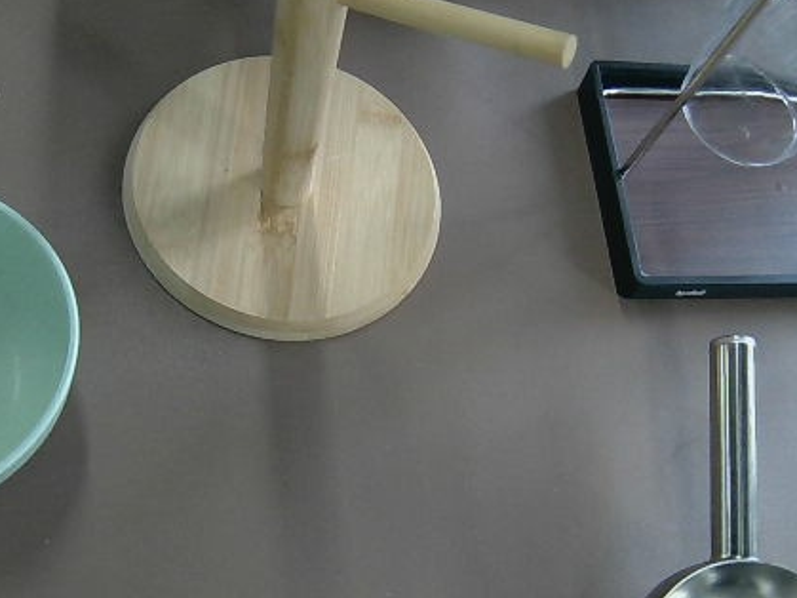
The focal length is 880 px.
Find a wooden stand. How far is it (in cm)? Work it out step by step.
Position in the image: (282, 195)
Edges: (225, 64), (437, 212)
Size in the image = √((437 − 225)² + (212 − 64)²) = 259 px
Physical size ≈ 12.6 cm
Depth = focal length × physical size / size in the image = 880 × 12.6 / 259 = 42.8 cm
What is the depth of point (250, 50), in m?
0.447
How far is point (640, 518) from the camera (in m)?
0.397
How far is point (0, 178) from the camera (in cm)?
40.0
